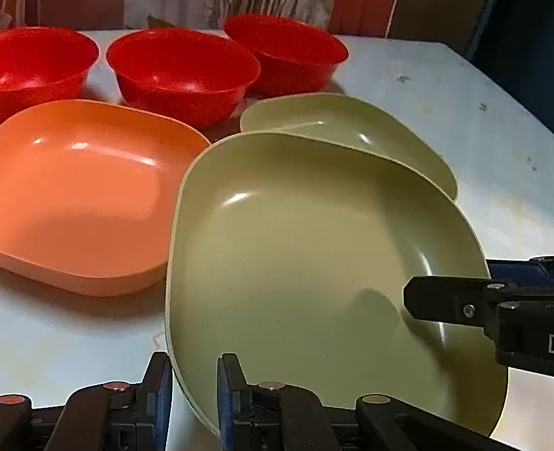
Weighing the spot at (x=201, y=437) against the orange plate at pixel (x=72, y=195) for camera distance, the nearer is the spot at (x=201, y=437).
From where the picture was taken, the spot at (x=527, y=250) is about 340 millimetres away.
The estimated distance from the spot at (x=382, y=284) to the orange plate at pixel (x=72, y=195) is 180 millimetres.
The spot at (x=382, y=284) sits 198 millimetres from the camera.
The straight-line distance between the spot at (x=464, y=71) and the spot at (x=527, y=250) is 354 millimetres.
